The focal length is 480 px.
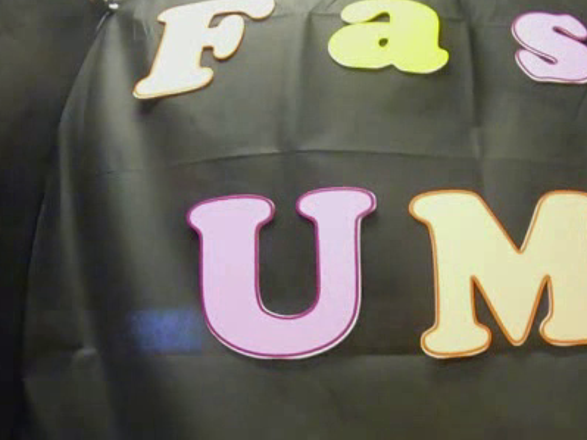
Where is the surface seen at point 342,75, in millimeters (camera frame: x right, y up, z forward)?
(74, 300, 807)

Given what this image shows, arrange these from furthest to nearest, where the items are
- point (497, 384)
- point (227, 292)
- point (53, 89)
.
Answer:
point (53, 89), point (227, 292), point (497, 384)

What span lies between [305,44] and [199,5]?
30.5 centimetres

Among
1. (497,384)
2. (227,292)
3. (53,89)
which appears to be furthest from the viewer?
(53,89)

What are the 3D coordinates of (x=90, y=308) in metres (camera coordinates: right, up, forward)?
(-0.365, -0.153, 0.760)

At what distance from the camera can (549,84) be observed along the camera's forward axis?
0.744m

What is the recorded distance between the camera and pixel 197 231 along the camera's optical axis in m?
0.755

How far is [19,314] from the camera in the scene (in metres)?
0.728

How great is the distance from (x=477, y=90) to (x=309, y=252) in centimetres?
44.4

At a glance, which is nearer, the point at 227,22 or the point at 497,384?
the point at 497,384

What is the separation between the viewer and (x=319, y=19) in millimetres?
854

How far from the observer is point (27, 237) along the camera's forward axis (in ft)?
2.530

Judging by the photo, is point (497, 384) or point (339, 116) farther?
point (339, 116)

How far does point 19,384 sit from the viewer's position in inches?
27.29

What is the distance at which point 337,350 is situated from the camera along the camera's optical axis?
26.18 inches

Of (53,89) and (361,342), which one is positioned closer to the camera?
(361,342)

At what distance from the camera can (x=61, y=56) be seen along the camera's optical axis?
0.842 m

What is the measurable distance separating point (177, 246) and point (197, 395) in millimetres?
274

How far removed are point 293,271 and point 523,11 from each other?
75.0 centimetres

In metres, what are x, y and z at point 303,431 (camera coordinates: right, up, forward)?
(0.006, -0.361, 0.637)

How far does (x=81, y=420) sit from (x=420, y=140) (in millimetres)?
797

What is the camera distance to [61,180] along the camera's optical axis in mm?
841

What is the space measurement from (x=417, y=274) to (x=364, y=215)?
0.132 meters
